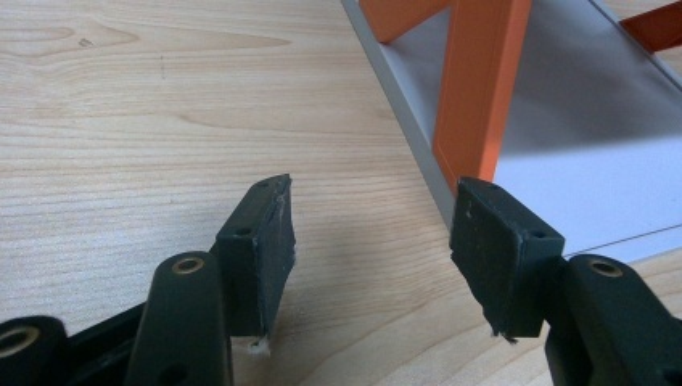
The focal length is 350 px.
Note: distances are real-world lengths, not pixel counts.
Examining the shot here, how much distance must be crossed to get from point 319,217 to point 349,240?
1.5cm

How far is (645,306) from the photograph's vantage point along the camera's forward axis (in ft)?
0.188

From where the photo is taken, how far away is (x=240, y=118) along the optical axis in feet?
0.496

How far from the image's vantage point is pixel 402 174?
6.16 inches

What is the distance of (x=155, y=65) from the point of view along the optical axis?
0.155 meters

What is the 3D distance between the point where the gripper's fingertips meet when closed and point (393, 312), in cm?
3.8

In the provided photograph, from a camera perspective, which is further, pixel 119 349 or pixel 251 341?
pixel 251 341

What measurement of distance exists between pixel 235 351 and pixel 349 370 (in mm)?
36

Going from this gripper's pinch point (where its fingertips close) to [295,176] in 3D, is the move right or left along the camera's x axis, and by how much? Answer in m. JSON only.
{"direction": "left", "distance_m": 0.029}

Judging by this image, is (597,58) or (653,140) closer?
(653,140)

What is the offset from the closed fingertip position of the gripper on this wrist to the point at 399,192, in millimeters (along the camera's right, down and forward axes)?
(15, -7, 39)

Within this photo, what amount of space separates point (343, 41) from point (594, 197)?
0.153 metres

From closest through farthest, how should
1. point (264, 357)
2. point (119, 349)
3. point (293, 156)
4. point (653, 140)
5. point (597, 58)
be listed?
1. point (119, 349)
2. point (264, 357)
3. point (293, 156)
4. point (653, 140)
5. point (597, 58)

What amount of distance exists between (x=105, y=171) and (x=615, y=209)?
0.727ft

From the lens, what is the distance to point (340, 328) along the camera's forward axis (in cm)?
11.5

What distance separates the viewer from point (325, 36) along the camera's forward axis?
0.644 ft

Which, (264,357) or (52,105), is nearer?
(264,357)

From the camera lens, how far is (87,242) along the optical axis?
0.363 feet

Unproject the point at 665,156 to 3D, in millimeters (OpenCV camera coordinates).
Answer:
(188, -21, 199)

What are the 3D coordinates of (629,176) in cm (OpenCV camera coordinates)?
(15.4, -0.9, 18.3)

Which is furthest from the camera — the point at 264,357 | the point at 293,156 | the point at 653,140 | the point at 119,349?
the point at 653,140

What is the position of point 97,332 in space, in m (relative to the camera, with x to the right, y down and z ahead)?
(-0.043, 0.025, 0.061)

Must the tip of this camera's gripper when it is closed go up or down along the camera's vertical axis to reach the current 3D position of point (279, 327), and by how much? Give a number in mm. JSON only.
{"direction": "down", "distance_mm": 36}

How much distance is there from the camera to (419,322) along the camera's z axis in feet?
0.403

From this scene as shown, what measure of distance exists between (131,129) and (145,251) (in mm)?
53

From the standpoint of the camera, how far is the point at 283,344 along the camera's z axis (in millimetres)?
109

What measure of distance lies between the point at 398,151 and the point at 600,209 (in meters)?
0.100
